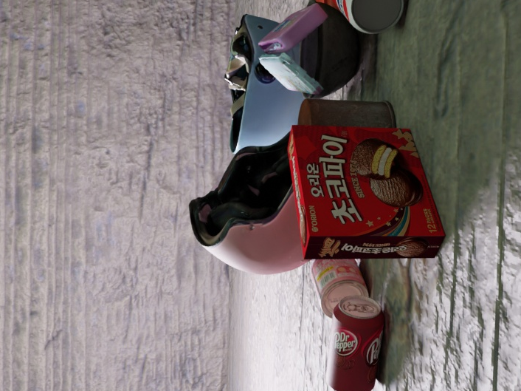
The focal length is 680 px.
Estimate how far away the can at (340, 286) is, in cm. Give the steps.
Edges: (316, 260), (332, 317)
Actual size ≈ 8.1 cm
Apparent size = √((332 − 316)² + (317 − 260)²) = 59 px
Depth = focal length × actual size ÷ apparent size = 680 × 8.1 ÷ 59 = 93.4 cm
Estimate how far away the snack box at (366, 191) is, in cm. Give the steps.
Edges: (293, 191), (431, 192)
Actual size ≈ 14.3 cm
Apparent size = √((431 − 293)² + (192 − 191)²) = 138 px
Depth = focal length × actual size ÷ apparent size = 680 × 14.3 ÷ 138 = 70.5 cm
